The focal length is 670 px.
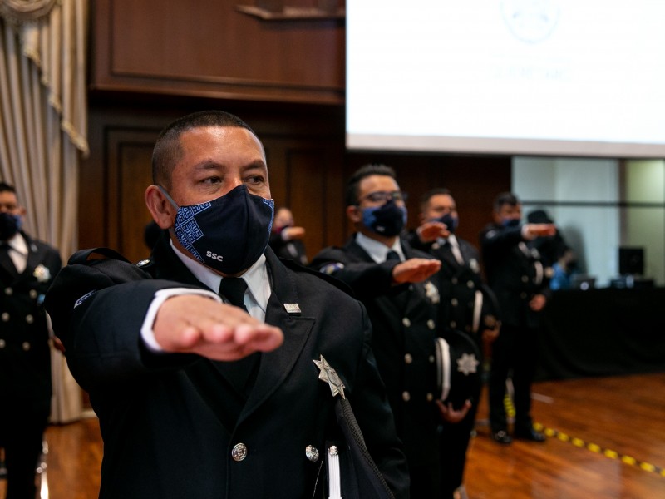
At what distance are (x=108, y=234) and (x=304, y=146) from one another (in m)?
1.95

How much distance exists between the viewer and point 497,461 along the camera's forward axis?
448 centimetres

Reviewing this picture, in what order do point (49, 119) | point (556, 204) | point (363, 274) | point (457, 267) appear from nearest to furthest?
point (363, 274)
point (457, 267)
point (49, 119)
point (556, 204)

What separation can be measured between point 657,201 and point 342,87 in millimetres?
5528

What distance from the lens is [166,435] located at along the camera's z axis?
1123mm

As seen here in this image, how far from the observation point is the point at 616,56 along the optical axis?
20.2ft

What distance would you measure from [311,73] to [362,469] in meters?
5.10

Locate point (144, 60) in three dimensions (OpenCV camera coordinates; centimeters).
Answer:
(-152, -153, 541)

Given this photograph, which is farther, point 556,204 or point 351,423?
point 556,204

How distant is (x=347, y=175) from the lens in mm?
6449

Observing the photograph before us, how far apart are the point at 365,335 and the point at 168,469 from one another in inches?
19.1

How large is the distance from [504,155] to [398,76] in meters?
1.19

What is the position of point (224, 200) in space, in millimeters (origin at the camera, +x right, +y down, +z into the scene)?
(-203, -93, 1254)

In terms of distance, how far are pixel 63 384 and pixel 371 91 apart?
3486 mm

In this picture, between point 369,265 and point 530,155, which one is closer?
point 369,265

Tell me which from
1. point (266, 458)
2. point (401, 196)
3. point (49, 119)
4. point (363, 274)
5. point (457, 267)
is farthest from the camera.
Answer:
point (49, 119)

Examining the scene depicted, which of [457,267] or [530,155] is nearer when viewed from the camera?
[457,267]

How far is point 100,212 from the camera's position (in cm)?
577

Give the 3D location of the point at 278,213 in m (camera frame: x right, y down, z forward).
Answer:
(-0.47, -0.31, 5.74)

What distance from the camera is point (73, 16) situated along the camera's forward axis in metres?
5.46

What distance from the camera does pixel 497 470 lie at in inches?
169

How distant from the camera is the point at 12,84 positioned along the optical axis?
5348 mm

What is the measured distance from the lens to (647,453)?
462 centimetres
